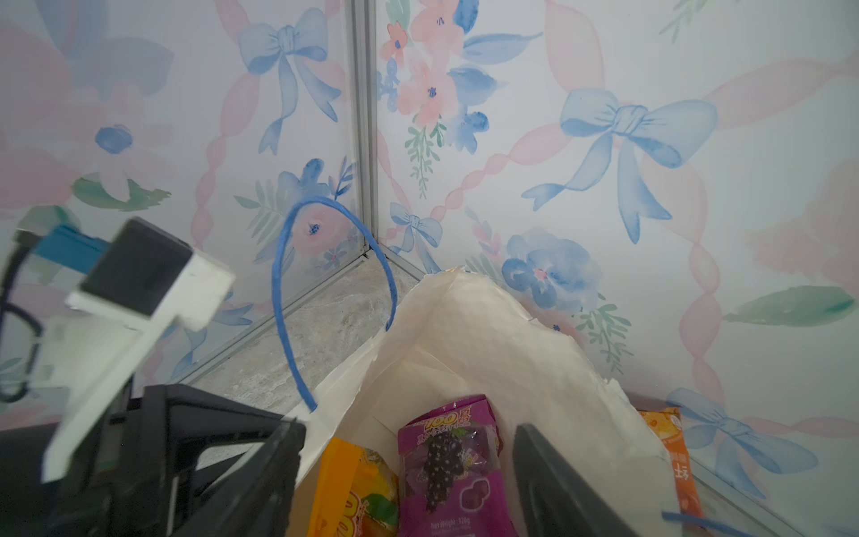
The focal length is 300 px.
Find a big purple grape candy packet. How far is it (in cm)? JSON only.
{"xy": [451, 483], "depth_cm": 32.8}
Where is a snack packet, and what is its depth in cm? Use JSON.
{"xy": [356, 502], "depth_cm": 30.4}
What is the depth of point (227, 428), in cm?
15.5
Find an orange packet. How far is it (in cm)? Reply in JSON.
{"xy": [663, 422], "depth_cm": 42.4}
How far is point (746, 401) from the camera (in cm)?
38.7
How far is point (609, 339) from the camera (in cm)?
47.3
